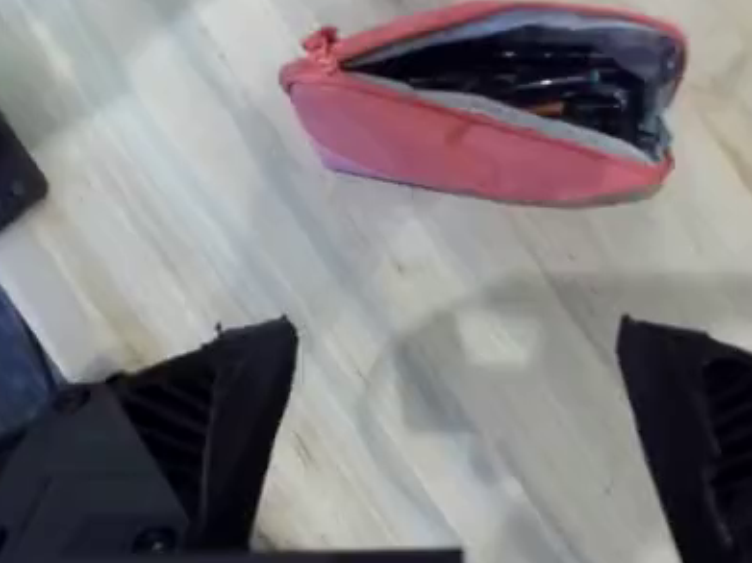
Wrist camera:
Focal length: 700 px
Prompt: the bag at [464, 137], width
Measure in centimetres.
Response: 10.6 centimetres

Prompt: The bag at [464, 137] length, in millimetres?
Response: 219 millimetres

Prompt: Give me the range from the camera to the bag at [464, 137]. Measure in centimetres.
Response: 38.1 centimetres

